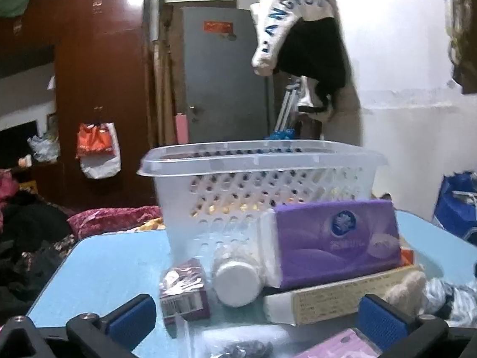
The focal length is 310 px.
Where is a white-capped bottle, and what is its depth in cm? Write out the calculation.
Pixel: (238, 276)
Opposite edges: (212, 280), (261, 269)
Apparent size = √((261 - 212)² + (280 - 269)²) = 50 px
Physical size ≈ 4.2 cm
Depth = focal length · physical size / apparent size = 310 · 4.2 / 50 = 26.0 cm
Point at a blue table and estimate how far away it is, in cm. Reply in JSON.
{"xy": [110, 268], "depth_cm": 35.4}
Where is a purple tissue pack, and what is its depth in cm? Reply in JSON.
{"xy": [335, 246], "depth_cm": 25.0}
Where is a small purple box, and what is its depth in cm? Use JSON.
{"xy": [183, 293], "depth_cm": 25.2}
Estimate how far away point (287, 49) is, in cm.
125.9
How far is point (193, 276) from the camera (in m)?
0.270
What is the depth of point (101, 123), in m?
2.171
